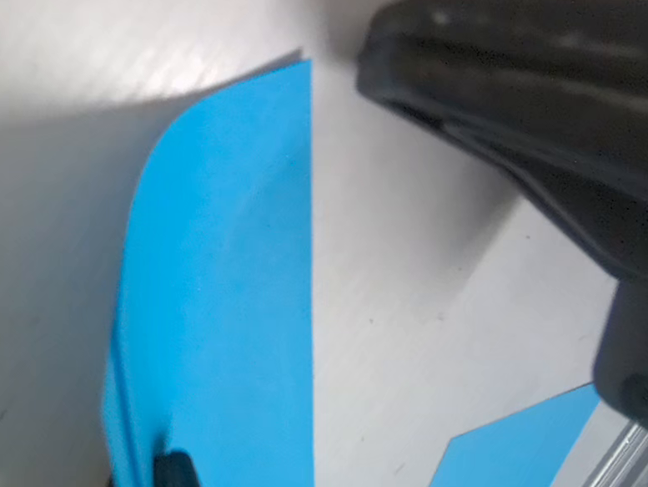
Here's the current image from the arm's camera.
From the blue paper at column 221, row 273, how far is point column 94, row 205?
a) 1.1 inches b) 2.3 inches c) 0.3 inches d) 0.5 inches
a)
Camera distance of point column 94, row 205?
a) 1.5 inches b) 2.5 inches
b)
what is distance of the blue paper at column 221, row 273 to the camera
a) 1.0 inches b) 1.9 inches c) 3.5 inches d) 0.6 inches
c)
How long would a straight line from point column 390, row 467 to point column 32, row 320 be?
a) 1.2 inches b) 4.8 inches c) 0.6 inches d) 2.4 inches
b)
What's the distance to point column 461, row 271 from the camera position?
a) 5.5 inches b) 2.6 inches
a)
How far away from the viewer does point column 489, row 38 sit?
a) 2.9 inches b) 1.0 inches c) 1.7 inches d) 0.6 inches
a)
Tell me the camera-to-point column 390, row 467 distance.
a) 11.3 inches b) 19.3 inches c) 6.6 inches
c)
